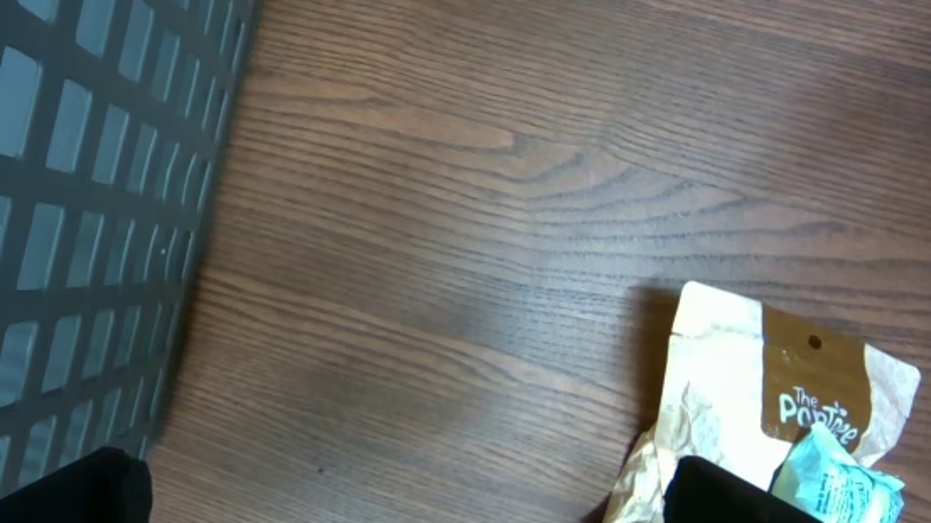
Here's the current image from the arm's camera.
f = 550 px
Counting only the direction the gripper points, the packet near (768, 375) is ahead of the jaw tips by 14.4 centimeters.
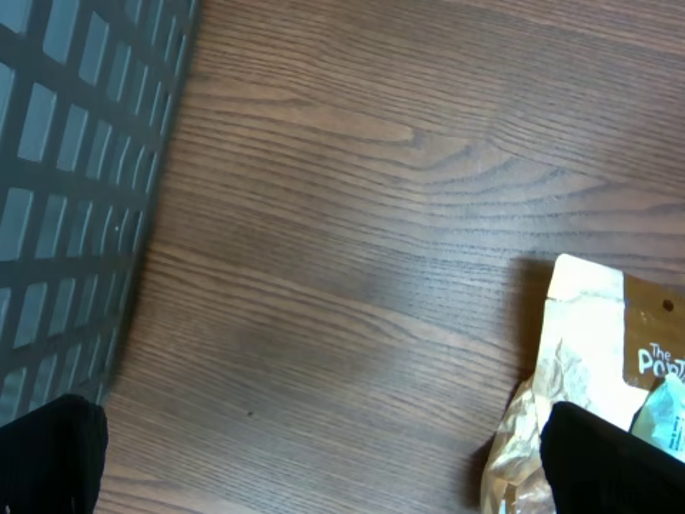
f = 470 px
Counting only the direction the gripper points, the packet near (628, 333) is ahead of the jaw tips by 14.4 centimeters.
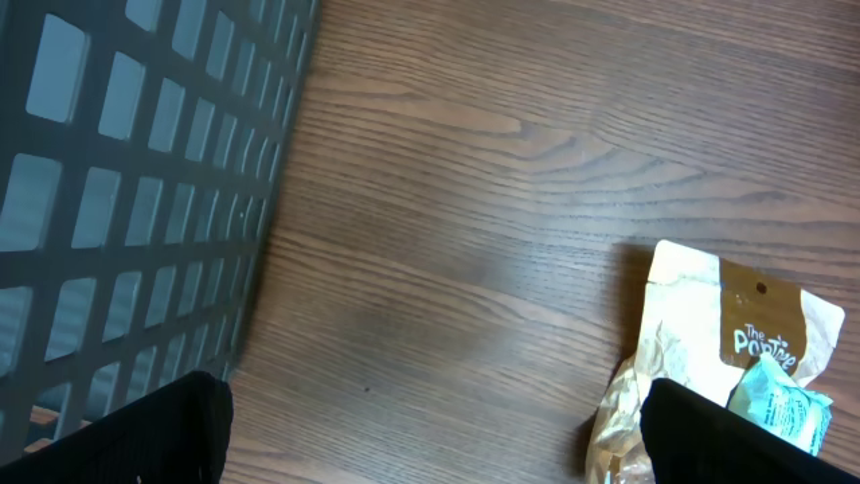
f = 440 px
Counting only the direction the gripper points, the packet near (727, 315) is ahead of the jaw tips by 14.1 centimeters.
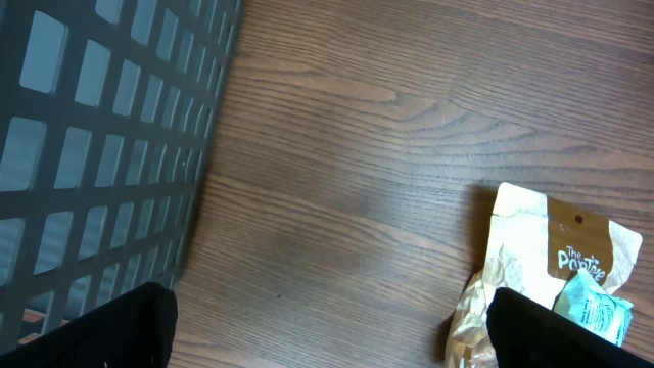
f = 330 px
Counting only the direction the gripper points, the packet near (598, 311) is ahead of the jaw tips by 10.2 centimeters.
